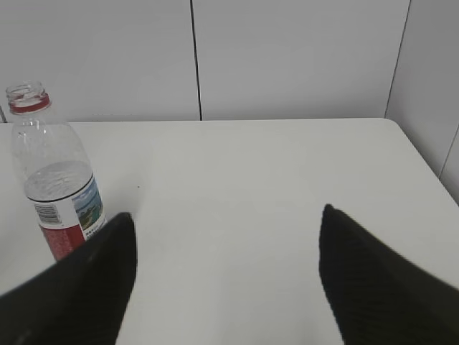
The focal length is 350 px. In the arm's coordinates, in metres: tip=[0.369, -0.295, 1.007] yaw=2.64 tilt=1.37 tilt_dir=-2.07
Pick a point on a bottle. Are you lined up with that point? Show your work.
Bottle: pixel (54, 180)
Where the gripper would land if it went straight down: below the picture
Error right in the picture ≈ -0.158 m
Error up in the picture ≈ 0.174 m
Picture right, in the arm's axes = (cos(yaw), sin(yaw)) = (cos(2.64), sin(2.64)) = (-0.877, 0.481)
Picture up, in the arm's axes = (-sin(yaw), cos(yaw)) = (-0.481, -0.877)
Move = error right × picture right + error up × picture up = -0.158 × (-0.877, 0.481) + 0.174 × (-0.481, -0.877) = (0.055, -0.229) m
New position = tip + move = (0.369, -0.295) + (0.055, -0.229) = (0.424, -0.524) m
Length of the move = √(0.055² + (-0.229)²) = 0.236 m
Lined up (within 0.02 m)? 0.236 ≥ 0.02, so no
